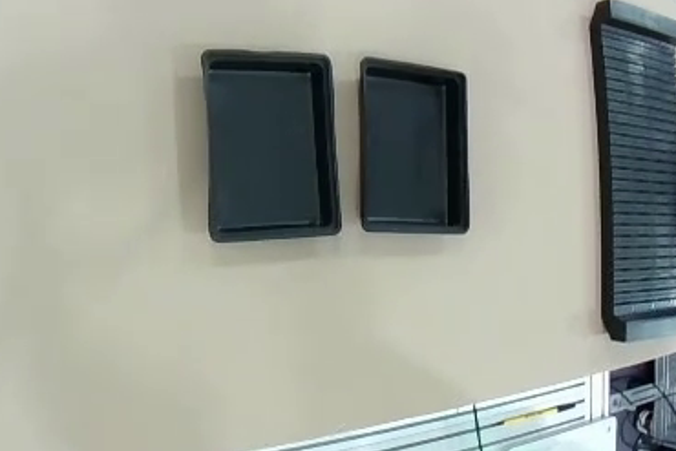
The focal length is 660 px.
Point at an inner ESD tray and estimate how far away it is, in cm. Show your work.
Location: (269, 101)
Endpoints: (209, 146), (333, 141)
Apparent size = sqrt((333 - 209)^2 + (146 - 141)^2) = 124 px
True size ≈ 13.0 cm
Depth = focal length * true size / apparent size = 660 * 13.0 / 124 = 69.2 cm
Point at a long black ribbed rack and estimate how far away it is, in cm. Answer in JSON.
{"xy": [634, 42], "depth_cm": 85.1}
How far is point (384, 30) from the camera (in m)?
0.719
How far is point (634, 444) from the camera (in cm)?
211.2
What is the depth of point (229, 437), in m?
0.672
